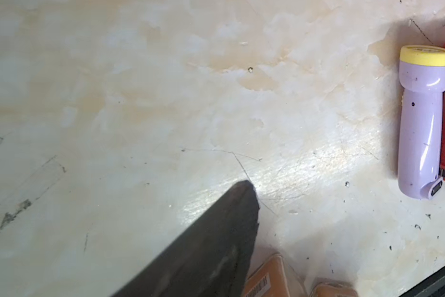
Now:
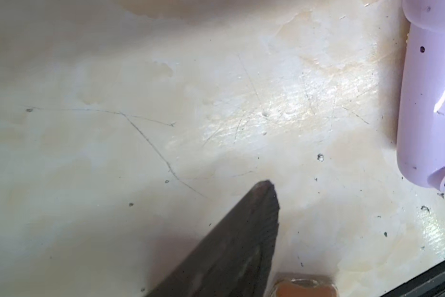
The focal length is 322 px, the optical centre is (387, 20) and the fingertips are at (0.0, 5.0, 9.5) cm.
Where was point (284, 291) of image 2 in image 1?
[323, 289]
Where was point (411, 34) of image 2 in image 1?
[405, 95]
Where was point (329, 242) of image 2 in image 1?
[351, 253]
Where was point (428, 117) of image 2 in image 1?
[418, 147]
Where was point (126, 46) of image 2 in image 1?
[240, 109]
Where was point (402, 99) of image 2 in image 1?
[401, 138]
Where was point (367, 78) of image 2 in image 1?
[377, 126]
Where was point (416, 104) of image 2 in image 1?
[410, 140]
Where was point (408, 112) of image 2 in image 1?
[405, 145]
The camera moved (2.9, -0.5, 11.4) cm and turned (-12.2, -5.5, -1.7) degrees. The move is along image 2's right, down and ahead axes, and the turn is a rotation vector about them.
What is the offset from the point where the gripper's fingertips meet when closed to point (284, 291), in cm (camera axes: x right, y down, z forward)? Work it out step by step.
In image 1: (323, 289)
Lens distortion: small
Corrected for the turn = (323, 289) rotated by (12.2, 5.5, 1.7) degrees = (355, 185)
Disparity in y = 185 - 291 = -106 px
Pixels from centre = 185 - 20 = 165 px
Depth = (focal length * move down - pixels from centre * move ahead) / disparity = (322 * (-0.5) - 165 * 11.4) / (-106) = (-161 - 1881) / (-106) = -2042 / (-106) = 19.3 cm
Right of the camera: about -6.2 cm
Down from the camera: about 15.3 cm
Offset = (right, down, depth) - fingertips = (-6.2, 15.3, 19.3) - (0.0, 5.0, 9.5) = (-6.2, 10.3, 9.8) cm
Is that point where the fingertips would close? no
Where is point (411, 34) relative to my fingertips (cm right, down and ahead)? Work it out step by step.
In image 1: (405, 95)
Lens distortion: small
Corrected for the turn = (405, 95) rotated by (12.2, 5.5, 1.7) degrees = (434, 26)
Disparity in x = 434 - 411 = 23 px
Pixels from centre = 434 - 387 = 47 px
Depth = (focal length * move right - pixels from centre * move ahead) / disparity = (322 * 2.9 - 47 * 11.4) / 23 = (933.8 - 535.8) / 23 = 398 / 23 = 17.3 cm
Right of the camera = (x - centre x) * depth / focal length = (411 - 387) * 17.3 / 322 = 1.3 cm
Down from the camera = (y - centre y) * depth / focal length = (34 - 20) * 17.3 / 322 = 0.8 cm
Offset = (right, down, depth) - fingertips = (1.3, 0.8, 17.3) - (0.0, 5.0, 9.5) = (1.3, -4.2, 7.8) cm
Is that point where the fingertips would close? no
